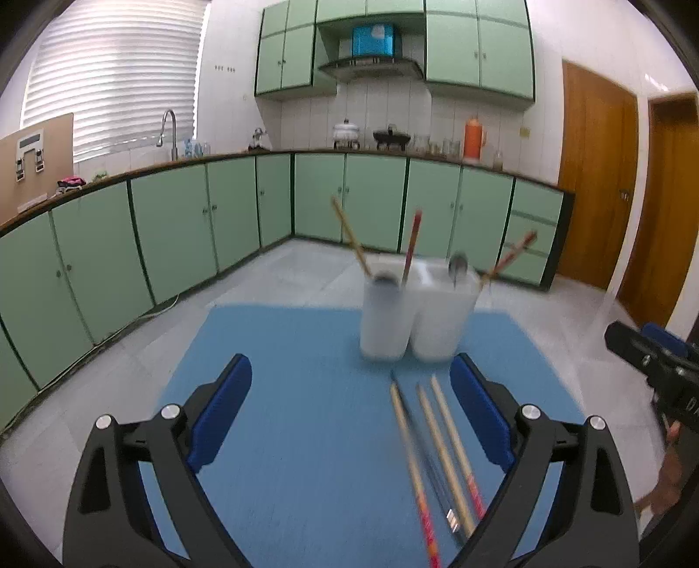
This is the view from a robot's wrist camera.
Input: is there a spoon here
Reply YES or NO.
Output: YES
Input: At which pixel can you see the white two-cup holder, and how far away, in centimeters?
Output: (415, 315), 33cm
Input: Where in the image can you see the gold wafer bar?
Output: not found
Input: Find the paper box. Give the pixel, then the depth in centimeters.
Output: paper box not found
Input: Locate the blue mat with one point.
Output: (284, 393)
